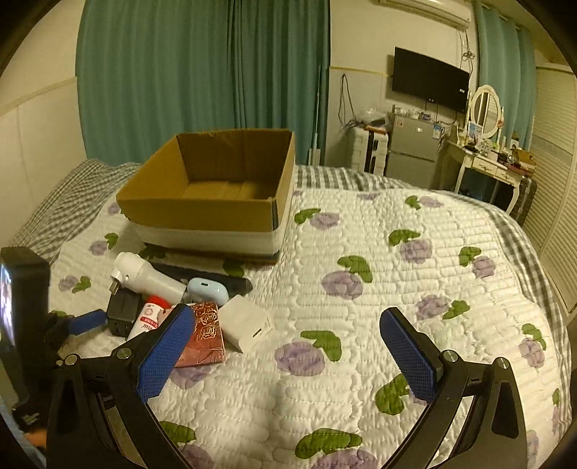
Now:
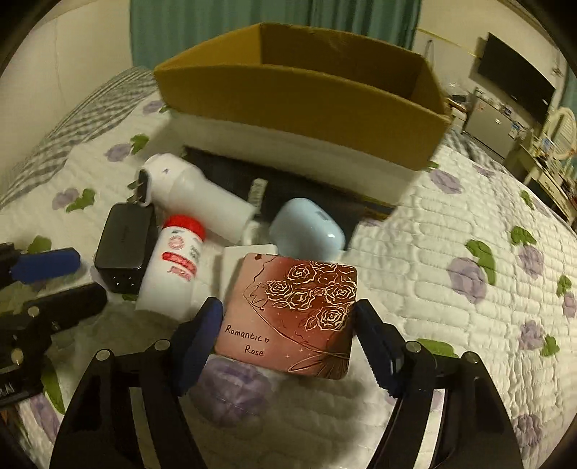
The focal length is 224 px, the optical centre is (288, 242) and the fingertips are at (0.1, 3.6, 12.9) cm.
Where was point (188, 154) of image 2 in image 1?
[146, 247]
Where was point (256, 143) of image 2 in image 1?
[183, 239]
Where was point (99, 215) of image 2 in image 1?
[98, 294]
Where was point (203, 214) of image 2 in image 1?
[159, 292]
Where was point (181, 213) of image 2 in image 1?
[148, 292]
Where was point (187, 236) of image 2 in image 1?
[155, 307]
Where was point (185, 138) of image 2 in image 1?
[143, 237]
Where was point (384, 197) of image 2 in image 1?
[263, 251]
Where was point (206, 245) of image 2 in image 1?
[165, 309]
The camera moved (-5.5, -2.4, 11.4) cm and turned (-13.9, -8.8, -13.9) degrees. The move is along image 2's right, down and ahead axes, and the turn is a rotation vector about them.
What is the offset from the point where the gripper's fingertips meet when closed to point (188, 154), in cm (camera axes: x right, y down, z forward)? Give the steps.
Same point in image 1: (146, 247)
Lens distortion: too large to triangulate
Depth by eye ≈ 20.1 cm
Right of the camera ≈ -10.3 cm
Down from the camera ≈ -9.0 cm
From the fingertips = (right, down, depth) - fingertips = (-10.3, -9.0, 20.1) - (0.1, 3.6, 12.9) = (-10.4, -12.6, 7.2) cm
Is that point where the fingertips would close? no
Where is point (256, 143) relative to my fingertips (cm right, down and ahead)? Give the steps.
Same point in image 1: (183, 239)
Lens distortion: too large to triangulate
Depth by eye ≈ 15.1 cm
Right of the camera ≈ -2.3 cm
Down from the camera ≈ -7.3 cm
From the fingertips = (right, down, depth) - fingertips = (-2.3, -7.3, 15.1) - (0.1, 3.6, 12.9) = (-2.4, -10.9, 2.2) cm
Is that point where the fingertips would close? no
